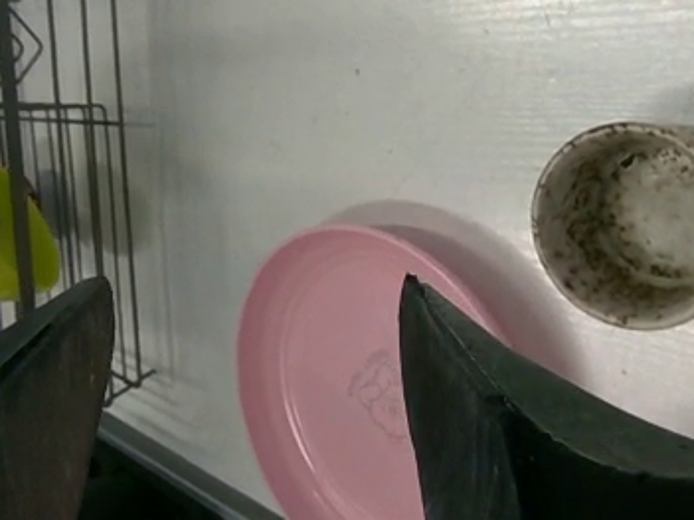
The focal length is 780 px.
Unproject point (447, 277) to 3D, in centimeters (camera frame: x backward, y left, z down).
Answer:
(-35.1, -4.4, 0.7)

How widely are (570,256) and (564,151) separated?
0.043m

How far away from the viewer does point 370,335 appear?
16.44 inches

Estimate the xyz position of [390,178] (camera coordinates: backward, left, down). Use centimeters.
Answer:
(-39.4, -2.1, -4.1)

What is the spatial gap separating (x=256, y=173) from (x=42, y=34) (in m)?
0.284

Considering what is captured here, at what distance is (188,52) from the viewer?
48.8 centimetres

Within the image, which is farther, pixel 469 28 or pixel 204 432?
pixel 204 432

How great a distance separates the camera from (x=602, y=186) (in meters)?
0.312

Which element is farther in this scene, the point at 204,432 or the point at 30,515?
the point at 204,432

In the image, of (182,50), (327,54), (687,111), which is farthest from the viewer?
(182,50)

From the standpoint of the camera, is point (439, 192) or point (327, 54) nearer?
point (439, 192)

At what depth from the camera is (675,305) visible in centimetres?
28.0

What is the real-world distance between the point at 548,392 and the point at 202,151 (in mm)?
429

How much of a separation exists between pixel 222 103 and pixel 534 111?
0.213m

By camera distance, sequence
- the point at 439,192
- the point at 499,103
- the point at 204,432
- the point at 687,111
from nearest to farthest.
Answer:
1. the point at 687,111
2. the point at 499,103
3. the point at 439,192
4. the point at 204,432

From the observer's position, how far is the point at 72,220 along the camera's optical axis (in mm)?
634

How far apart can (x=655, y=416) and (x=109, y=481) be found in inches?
17.16

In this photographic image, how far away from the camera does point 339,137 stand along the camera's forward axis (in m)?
0.413

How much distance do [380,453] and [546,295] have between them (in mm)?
140

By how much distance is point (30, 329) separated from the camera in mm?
109

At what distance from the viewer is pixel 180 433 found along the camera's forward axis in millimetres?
575

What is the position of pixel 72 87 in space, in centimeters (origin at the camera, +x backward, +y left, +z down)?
(-60.0, 22.1, -13.8)

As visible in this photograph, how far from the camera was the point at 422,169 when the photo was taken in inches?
14.92
